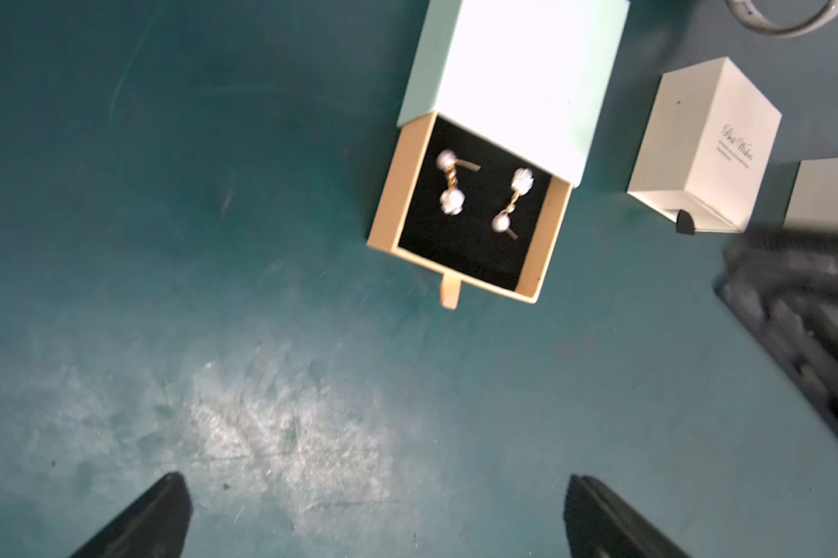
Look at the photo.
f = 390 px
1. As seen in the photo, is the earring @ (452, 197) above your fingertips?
yes
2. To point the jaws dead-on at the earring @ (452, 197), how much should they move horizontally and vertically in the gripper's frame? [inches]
1.2 in right and 1.6 in up
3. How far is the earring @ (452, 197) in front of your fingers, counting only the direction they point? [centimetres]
11.0 cm
